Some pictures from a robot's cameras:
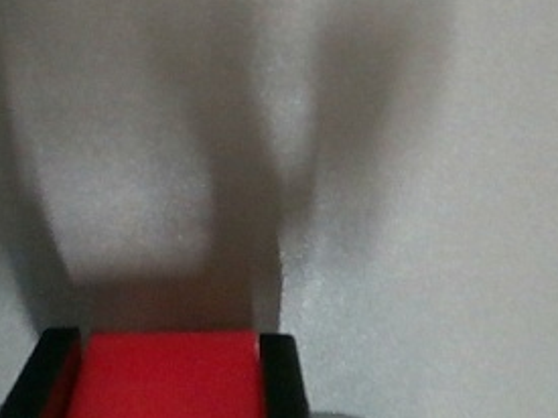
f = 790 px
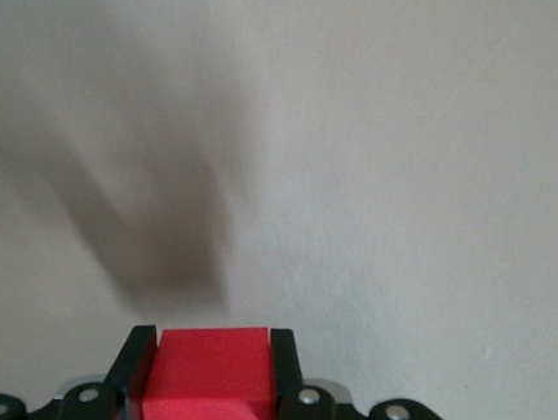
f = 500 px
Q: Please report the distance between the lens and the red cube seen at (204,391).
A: Approximately 127 millimetres.
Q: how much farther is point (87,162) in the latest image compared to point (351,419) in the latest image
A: Approximately 68 millimetres.
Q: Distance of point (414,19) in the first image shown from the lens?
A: Approximately 145 millimetres.
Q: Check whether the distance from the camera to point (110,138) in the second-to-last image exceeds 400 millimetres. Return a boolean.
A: False
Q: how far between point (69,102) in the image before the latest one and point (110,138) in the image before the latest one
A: Approximately 11 millimetres.
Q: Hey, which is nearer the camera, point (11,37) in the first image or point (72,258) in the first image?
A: Point (11,37) in the first image.
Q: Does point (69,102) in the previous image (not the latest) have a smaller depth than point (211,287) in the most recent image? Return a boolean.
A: True
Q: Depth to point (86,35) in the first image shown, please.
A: Approximately 140 millimetres.
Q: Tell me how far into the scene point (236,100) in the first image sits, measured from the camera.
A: Approximately 149 millimetres.
